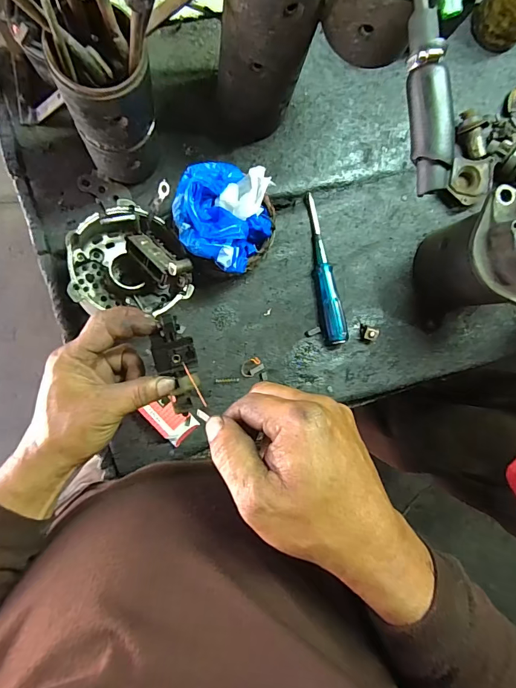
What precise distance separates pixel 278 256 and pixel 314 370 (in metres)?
0.16

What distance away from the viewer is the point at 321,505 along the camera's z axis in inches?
8.34

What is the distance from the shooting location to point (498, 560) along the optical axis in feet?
4.83

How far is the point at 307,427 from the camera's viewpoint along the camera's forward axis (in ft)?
0.72

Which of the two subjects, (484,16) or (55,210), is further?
(484,16)

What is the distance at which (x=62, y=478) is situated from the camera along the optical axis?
322 millimetres

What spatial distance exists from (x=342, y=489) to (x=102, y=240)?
38.5cm

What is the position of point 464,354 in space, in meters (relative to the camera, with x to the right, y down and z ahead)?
(0.288, 0.015, 0.555)

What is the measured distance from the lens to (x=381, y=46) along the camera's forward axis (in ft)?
1.14

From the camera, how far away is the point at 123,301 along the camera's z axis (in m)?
0.46

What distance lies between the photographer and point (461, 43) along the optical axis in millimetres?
553

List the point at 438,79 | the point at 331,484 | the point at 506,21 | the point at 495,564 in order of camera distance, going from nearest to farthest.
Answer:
the point at 331,484 < the point at 438,79 < the point at 506,21 < the point at 495,564

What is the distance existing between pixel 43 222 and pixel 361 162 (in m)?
0.41

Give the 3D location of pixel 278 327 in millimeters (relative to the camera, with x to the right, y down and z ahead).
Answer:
(27, -21, 527)

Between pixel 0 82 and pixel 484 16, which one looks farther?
pixel 484 16

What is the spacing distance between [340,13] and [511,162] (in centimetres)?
33.1

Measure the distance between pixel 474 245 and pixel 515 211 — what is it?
0.172 feet

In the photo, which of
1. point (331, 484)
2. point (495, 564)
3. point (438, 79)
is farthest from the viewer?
point (495, 564)

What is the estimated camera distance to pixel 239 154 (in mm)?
507

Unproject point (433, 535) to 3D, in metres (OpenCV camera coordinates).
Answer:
(0.595, 0.648, 1.345)

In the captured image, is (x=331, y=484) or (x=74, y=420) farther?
(x=74, y=420)

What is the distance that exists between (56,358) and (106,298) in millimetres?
154

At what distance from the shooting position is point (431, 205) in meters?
0.55
